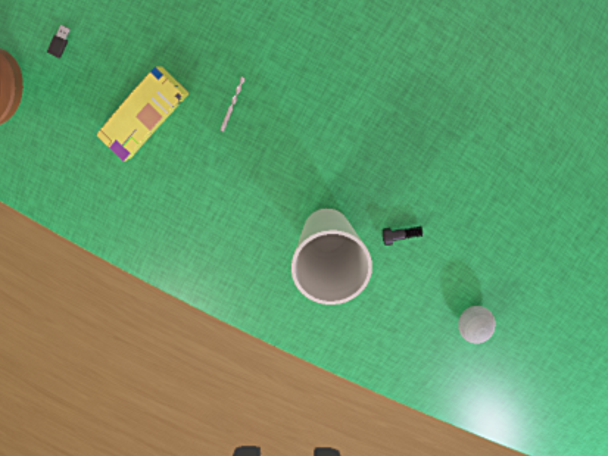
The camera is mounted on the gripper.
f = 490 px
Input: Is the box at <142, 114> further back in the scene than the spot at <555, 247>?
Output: no
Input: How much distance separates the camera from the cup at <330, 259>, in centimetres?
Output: 49.7
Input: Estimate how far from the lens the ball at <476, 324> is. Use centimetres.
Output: 50.5
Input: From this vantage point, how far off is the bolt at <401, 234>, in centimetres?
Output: 49.8
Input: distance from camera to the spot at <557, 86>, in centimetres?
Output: 46.0
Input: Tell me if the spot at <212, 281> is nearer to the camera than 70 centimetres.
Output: yes
